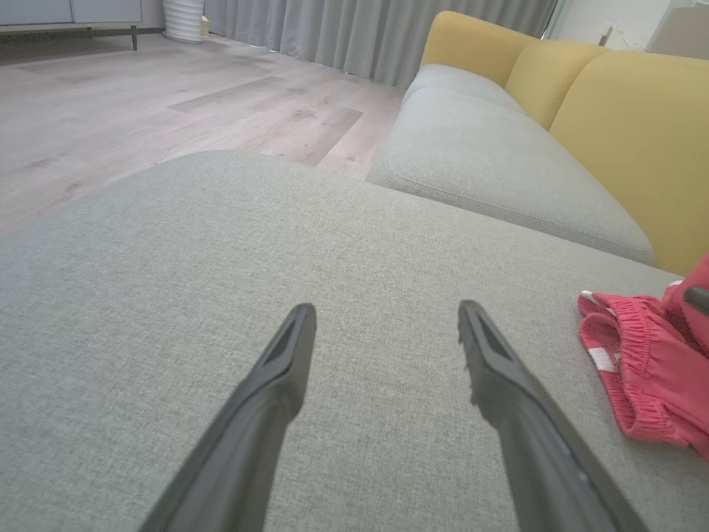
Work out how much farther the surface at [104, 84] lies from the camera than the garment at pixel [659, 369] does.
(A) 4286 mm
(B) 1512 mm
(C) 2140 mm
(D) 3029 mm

B

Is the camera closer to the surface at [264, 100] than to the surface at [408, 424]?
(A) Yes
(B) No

B

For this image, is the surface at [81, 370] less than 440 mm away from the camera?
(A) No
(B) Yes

B

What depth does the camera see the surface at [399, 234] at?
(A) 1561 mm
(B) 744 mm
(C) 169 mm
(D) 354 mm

D

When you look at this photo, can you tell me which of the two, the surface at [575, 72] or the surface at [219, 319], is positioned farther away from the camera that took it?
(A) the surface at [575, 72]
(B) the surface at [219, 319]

A

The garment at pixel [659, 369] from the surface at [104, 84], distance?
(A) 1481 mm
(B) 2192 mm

B

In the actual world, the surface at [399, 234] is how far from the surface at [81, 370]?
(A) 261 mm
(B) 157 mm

A

